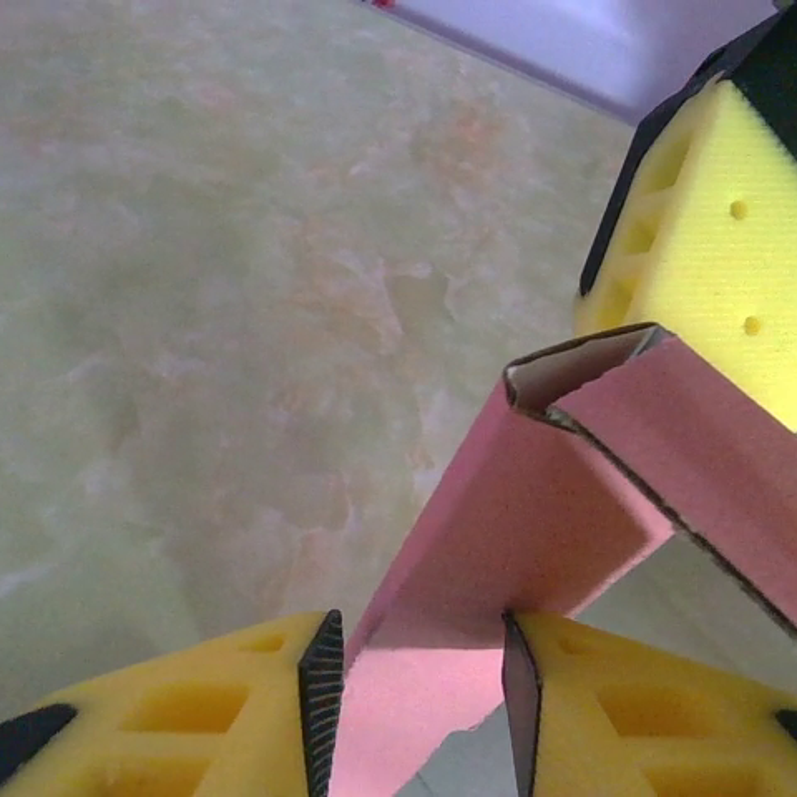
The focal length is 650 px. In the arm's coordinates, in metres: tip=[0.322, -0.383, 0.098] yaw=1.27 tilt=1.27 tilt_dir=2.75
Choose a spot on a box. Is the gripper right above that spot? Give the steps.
Box: pixel (548, 498)
Spot straight below the gripper: (422, 601)
Offset right in the image ≈ 0.004 m
Offset up in the image ≈ -0.004 m
Image right, in the arm's axes = (cos(yaw), sin(yaw)) = (cos(1.27), sin(1.27)) = (0.296, 0.955)
Image up, in the arm's axes = (-sin(yaw), cos(yaw)) = (-0.955, 0.296)
Move = offset right * image right + offset up * image up = 0.004 * (0.296, 0.955) + (-0.004) * (-0.955, 0.296) = (0.005, 0.003) m
Target = tip + move = (0.322, -0.383) + (0.005, 0.003) = (0.327, -0.380) m
Distance to move = sqrt(0.005^2 + 0.003^2) = 0.006 m
Lined up (within 0.02 m)? 0.006 < 0.02, so yes
